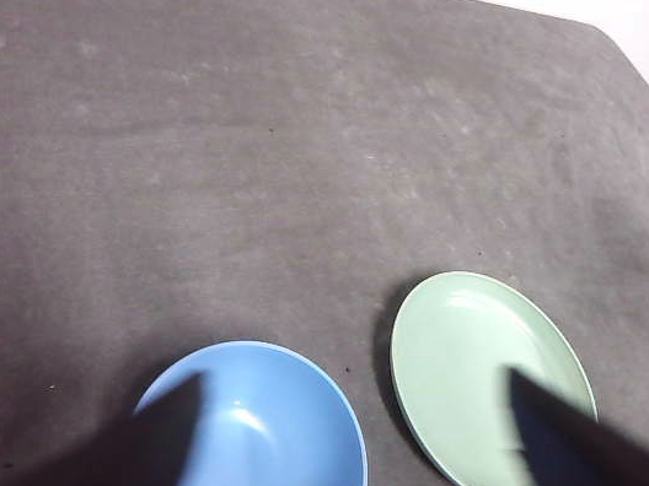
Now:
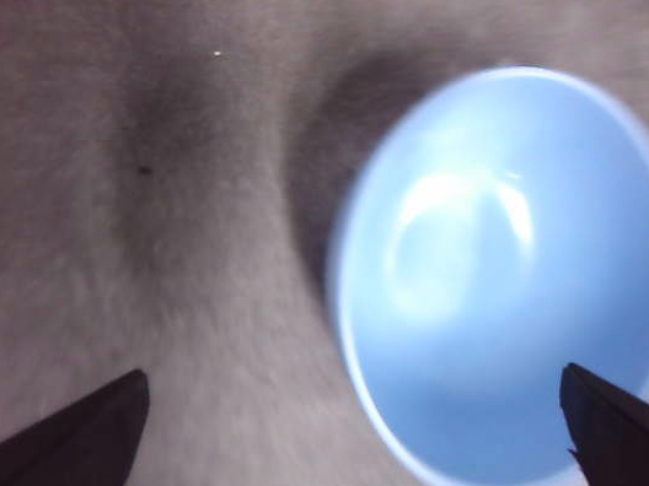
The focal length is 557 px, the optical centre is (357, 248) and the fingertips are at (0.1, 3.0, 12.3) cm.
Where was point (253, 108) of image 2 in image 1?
[78, 411]
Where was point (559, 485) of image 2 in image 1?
out of view
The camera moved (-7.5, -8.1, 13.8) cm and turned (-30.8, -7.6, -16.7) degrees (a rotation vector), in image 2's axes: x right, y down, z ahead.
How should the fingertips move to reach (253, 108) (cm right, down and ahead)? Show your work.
In image 1: (78, 411)
Lens distortion: small
With the camera's turn undone = (78, 411) rotated by (30.8, 7.6, 16.7) degrees = (170, 32)
Parallax in x = 170 - 253 = -83 px
Pixels from centre = 170 - 357 = -187 px
Depth = (focal length · move right - pixels from centre · move ahead) / parallax = (557 · (-7.5) - (-187) · 13.8) / (-83) = (-4177.5 - (-2580.6)) / (-83) = -1596.9 / (-83) = 19.2 cm
Right of the camera = (x - centre x) · depth / focal length = (253 - 357) · 19.2 / 557 = -3.6 cm
Down from the camera = (y - centre y) · depth / focal length = (108 - 248) · 19.2 / 557 = -4.8 cm
Offset = (right, down, depth) - fingertips = (-3.6, -4.8, 19.2) - (0.1, 3.0, 12.3) = (-3.7, -7.8, 6.9) cm
Would closing now pinch that exact spot? no
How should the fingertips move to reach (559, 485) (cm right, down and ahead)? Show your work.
In image 1: out of view, so can't triangulate
Depth by eye ≈ 18.6 cm
Right of the camera = (x - centre x) · depth / focal length = (559 - 357) · 18.6 / 557 = 6.7 cm
Down from the camera = (y - centre y) · depth / focal length = (485 - 248) · 18.6 / 557 = 7.9 cm
Offset = (right, down, depth) - fingertips = (6.7, 7.9, 18.6) - (0.1, 3.0, 12.3) = (6.6, 4.9, 6.3) cm
Would closing now pinch that exact spot? no
